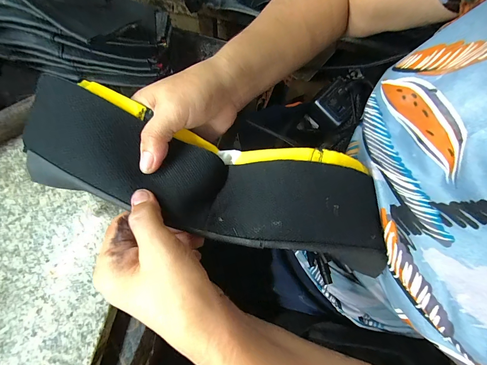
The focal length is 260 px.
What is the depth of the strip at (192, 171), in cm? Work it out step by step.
Edge pixels: (25, 128), (382, 231)
Real span ≈ 29.9 cm
Span in pixels = sqrt((382 - 25)^2 + (231 - 128)^2) = 372 px
Distance = focal length * real span / span in pixels = 260 * 29.9 / 372 = 20.9 cm
